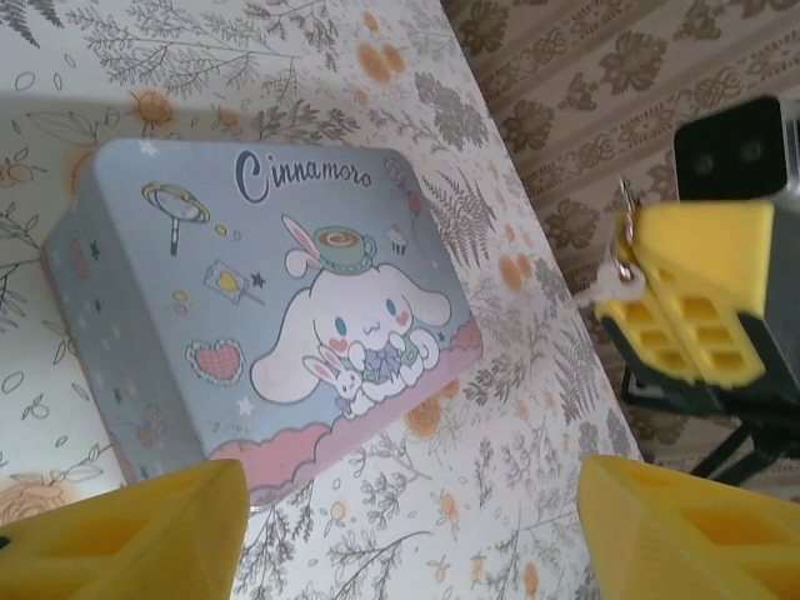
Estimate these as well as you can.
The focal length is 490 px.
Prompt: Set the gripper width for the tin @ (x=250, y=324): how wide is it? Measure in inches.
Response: My estimate is 5.0 inches.

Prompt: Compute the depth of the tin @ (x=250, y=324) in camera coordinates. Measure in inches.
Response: The tin @ (x=250, y=324) sits about 6.7 inches away.

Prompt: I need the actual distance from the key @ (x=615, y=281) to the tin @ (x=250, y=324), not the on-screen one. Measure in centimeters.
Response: I'd say 12.1 centimeters.

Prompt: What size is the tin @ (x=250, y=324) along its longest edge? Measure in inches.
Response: Approximately 7.1 inches.

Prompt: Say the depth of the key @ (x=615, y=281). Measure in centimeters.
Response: I'd estimate 14.8 centimeters.

